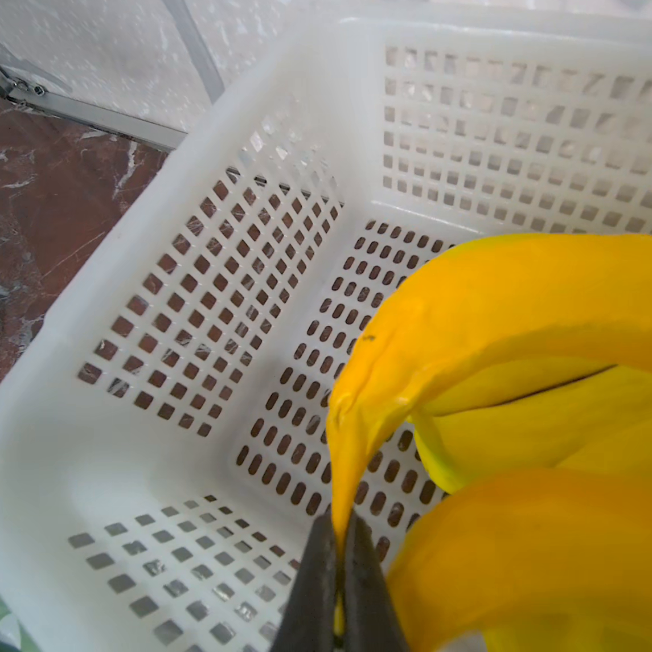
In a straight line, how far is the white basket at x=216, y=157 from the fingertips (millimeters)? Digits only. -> 152
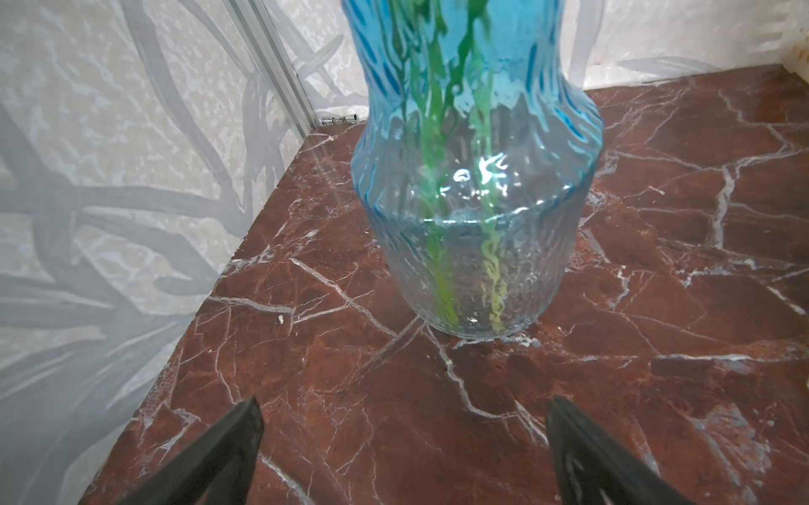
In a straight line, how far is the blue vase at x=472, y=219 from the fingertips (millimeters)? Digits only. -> 69
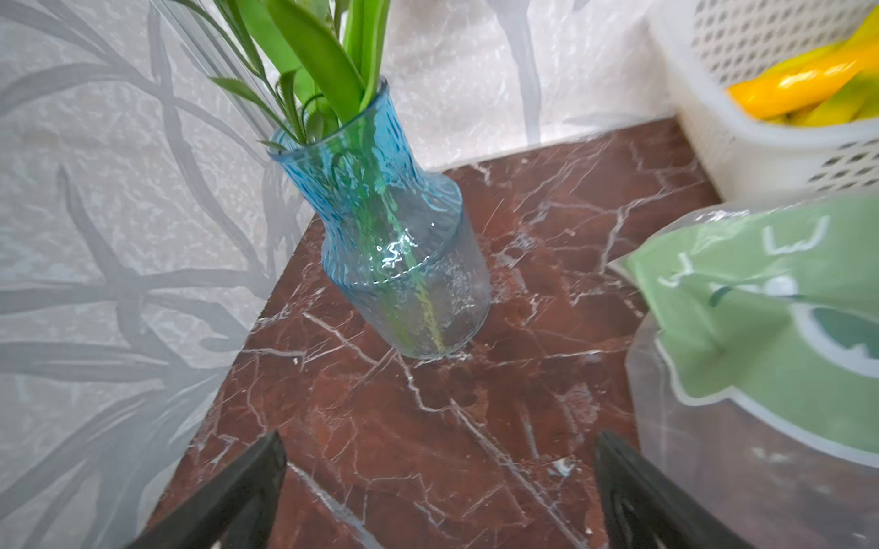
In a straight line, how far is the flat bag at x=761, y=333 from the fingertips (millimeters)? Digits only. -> 182
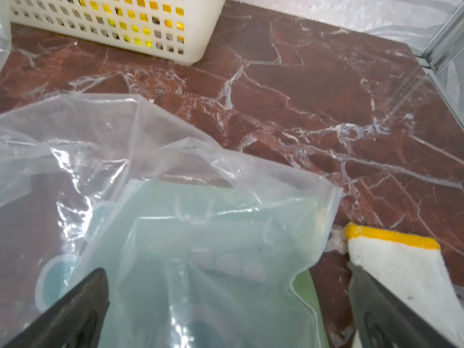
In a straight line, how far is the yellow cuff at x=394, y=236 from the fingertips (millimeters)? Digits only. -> 139
